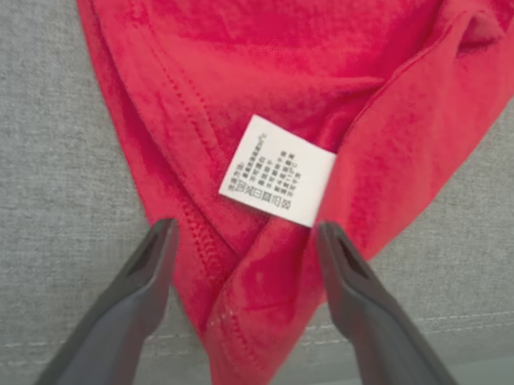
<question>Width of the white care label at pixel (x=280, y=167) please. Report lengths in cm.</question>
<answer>3.0 centimetres</answer>
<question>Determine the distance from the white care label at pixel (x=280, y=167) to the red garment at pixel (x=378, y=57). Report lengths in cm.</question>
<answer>6.5 centimetres</answer>
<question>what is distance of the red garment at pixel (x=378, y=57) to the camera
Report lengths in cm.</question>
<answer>13.2 centimetres</answer>
